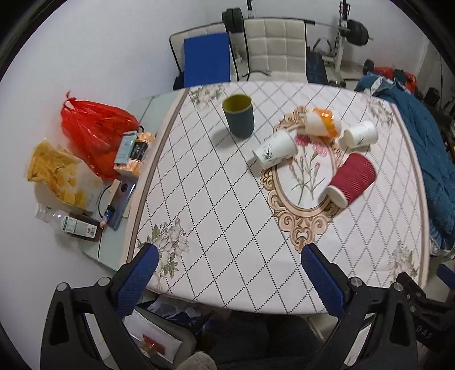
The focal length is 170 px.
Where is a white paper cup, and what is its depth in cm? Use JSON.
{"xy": [280, 147], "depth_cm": 36.1}
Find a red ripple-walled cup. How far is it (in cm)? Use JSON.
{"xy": [356, 175], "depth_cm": 29.1}
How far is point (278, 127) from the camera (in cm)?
45.1
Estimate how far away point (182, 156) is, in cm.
48.0
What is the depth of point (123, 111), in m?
0.505
